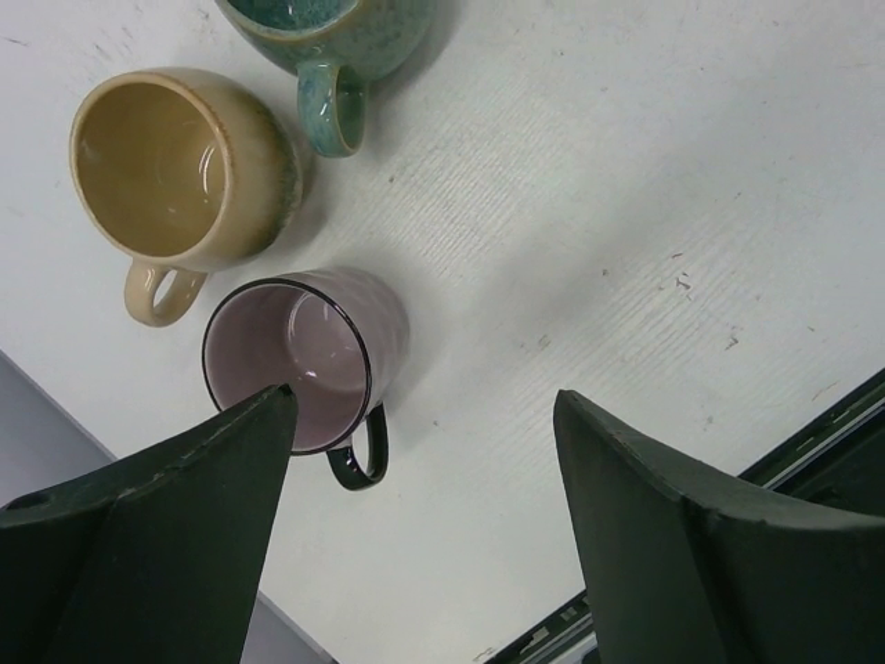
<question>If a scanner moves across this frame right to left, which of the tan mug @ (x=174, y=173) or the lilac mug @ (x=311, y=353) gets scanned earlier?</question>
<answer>the lilac mug</answer>
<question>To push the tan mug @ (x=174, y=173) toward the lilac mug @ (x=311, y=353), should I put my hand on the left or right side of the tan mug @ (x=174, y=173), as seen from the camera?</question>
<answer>left</answer>
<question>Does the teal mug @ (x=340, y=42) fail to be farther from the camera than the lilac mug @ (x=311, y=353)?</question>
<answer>yes</answer>
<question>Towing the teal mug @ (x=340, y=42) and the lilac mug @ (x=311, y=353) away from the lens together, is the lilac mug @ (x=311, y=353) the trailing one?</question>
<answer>no</answer>
